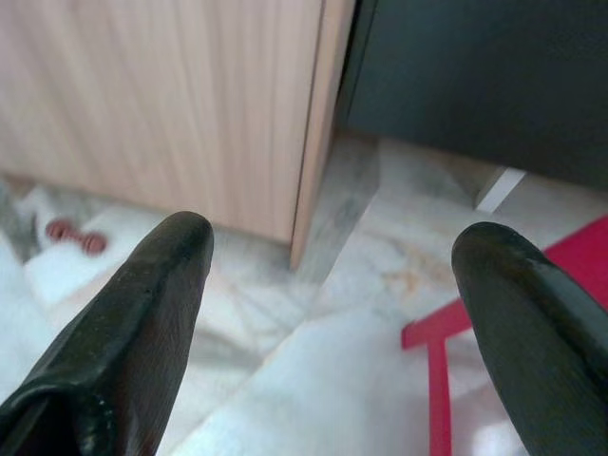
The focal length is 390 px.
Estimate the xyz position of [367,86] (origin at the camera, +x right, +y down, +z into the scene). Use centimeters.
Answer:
(9.3, -20.6, 55.2)

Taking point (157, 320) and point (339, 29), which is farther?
point (339, 29)

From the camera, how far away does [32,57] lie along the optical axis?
1.439 feet

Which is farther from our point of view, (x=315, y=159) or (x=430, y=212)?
(x=430, y=212)

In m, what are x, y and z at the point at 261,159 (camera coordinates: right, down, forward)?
(-0.052, -0.089, 0.488)

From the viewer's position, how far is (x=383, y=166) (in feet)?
2.89

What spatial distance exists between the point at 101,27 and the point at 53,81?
12.8 cm

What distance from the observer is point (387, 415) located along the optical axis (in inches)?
23.49

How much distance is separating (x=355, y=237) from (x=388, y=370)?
10.23 inches

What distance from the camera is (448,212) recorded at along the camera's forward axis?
2.723 feet

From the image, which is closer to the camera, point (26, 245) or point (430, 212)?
point (26, 245)

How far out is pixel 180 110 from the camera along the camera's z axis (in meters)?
0.45

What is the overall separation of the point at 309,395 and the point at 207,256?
563mm

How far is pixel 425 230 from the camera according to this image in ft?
2.62

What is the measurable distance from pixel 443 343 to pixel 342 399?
0.610ft

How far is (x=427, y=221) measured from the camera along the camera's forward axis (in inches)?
31.91

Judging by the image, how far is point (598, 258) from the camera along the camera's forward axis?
0.31 m

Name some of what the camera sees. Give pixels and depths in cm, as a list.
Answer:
- marble floor (313, 380): 61.5 cm
